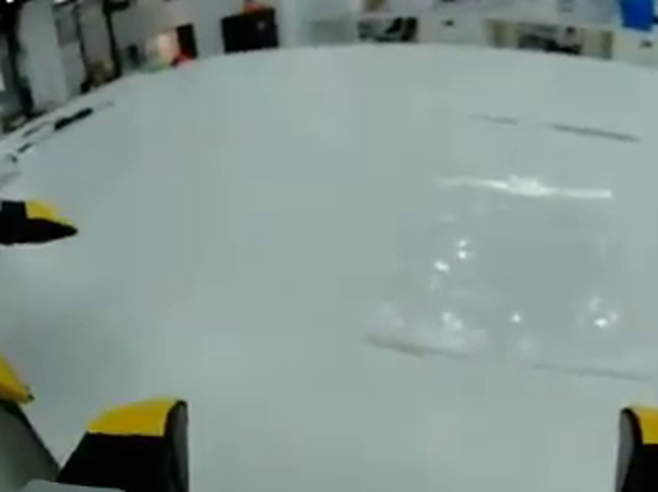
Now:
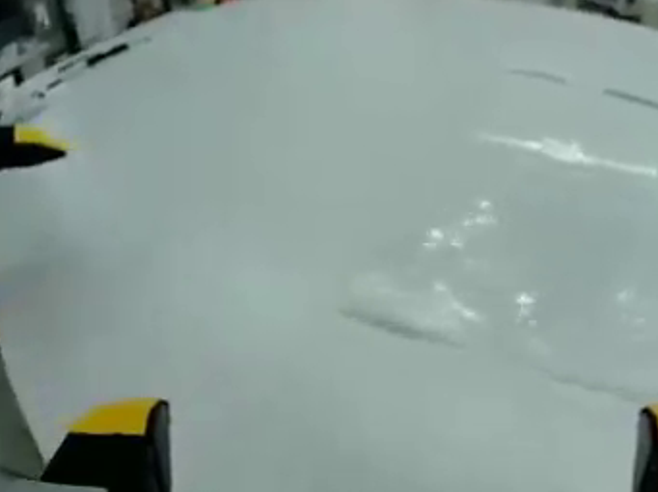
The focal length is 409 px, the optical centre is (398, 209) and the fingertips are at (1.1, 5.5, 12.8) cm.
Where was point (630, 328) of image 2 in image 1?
[603, 330]
